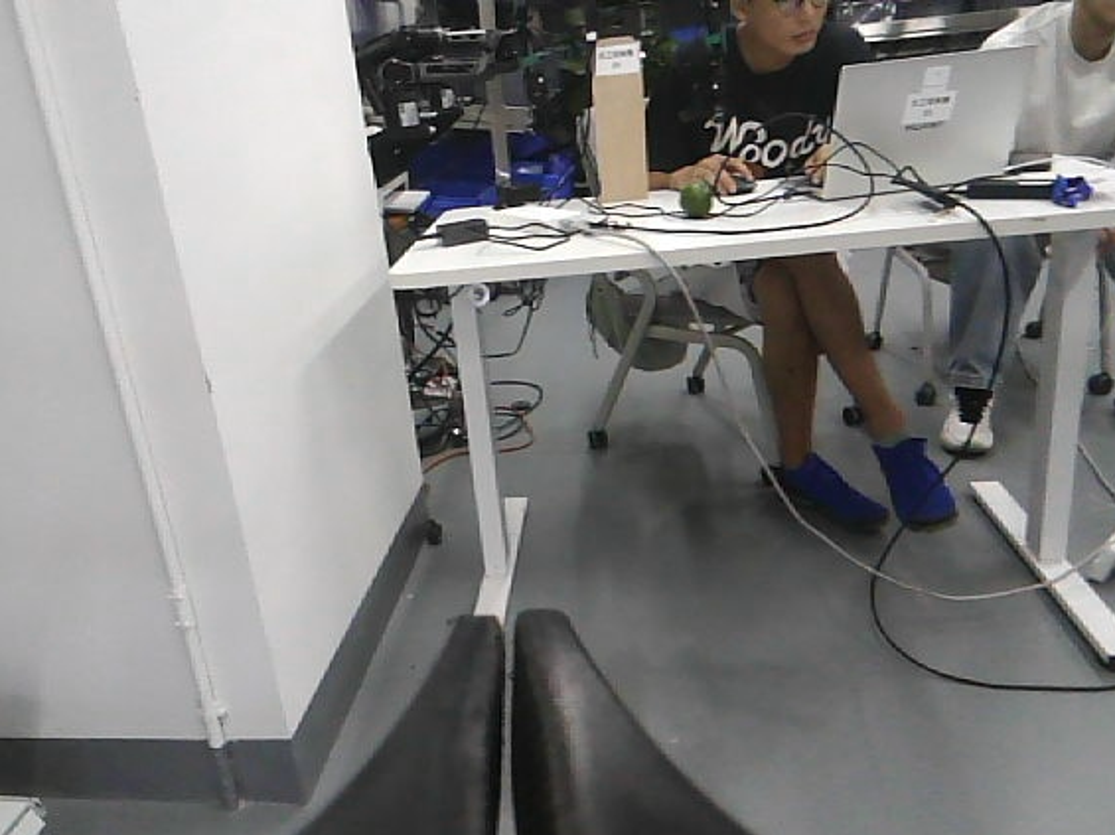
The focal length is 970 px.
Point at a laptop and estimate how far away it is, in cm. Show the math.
Pixel: (938, 113)
Endpoints: (834, 132), (1019, 111)
Apparent span = √((1019 - 834)² + (132 - 111)²) = 186 px
True span ≈ 31.2 cm
Distance = focal length × true span / apparent span = 970 × 31.2 / 186 = 162.7 cm
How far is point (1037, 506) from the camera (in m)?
1.819
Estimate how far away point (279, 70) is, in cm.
152.0
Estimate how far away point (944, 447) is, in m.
2.433
